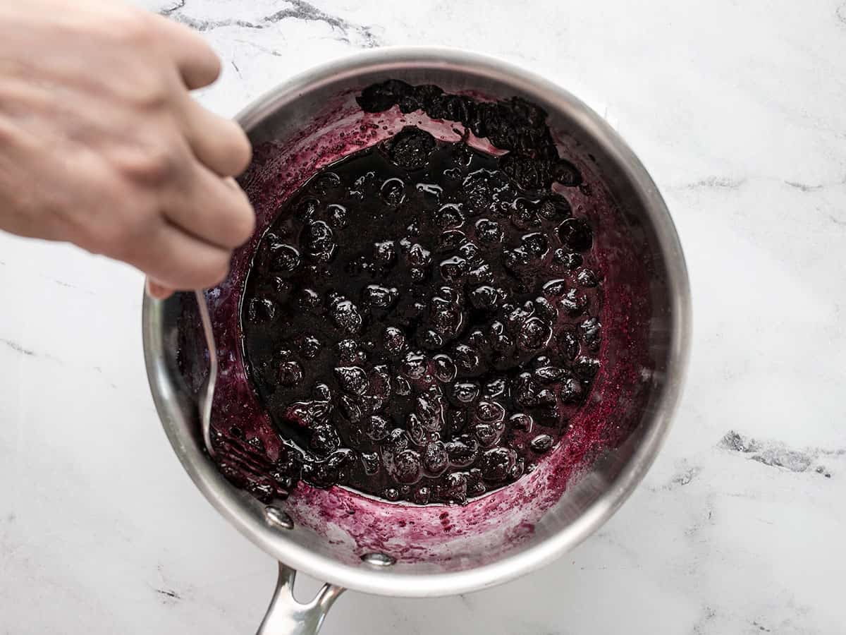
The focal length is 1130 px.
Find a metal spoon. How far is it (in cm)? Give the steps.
Pixel: (211, 376)
Opposite edges: (202, 291), (211, 456)
Apparent size = sqrt((211 - 202)^2 + (456 - 291)^2) = 165 px
True size: about 6.2 cm
Depth = focal length * true size / apparent size = 1130 * 6.2 / 165 = 42.5 cm
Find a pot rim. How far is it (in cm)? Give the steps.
Pixel: (629, 470)
Opposite edges: (375, 593), (544, 80)
Apparent size = sqrt((544 - 375)^2 + (593 - 80)^2) = 540 px
True size: about 19.4 cm
Depth = focal length * true size / apparent size = 1130 * 19.4 / 540 = 40.6 cm
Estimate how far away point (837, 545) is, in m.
0.48
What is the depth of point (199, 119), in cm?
32.6
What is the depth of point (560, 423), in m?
0.47
